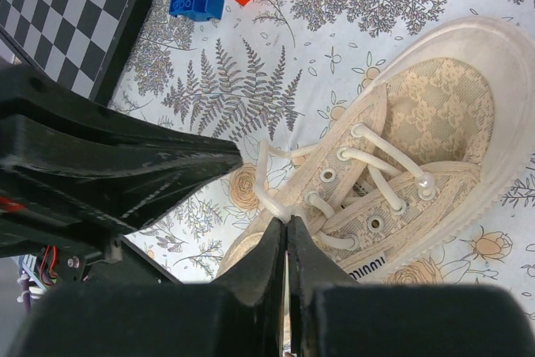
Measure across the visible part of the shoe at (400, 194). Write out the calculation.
Physical size ≈ 9.1 cm
Edge pixels: (345, 110), (433, 245)
Size in pixels = √((433 - 345)² + (245 - 110)²) = 161 px
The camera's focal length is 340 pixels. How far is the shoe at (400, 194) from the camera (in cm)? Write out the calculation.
Depth = focal length · physical size / size in pixels = 340 · 9.1 / 161 = 19.2 cm
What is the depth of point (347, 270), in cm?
18.2
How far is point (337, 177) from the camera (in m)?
0.190
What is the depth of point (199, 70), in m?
0.325
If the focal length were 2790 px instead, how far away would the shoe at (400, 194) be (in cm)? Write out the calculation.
Depth = focal length · physical size / size in pixels = 2790 · 9.1 / 161 = 157.7 cm
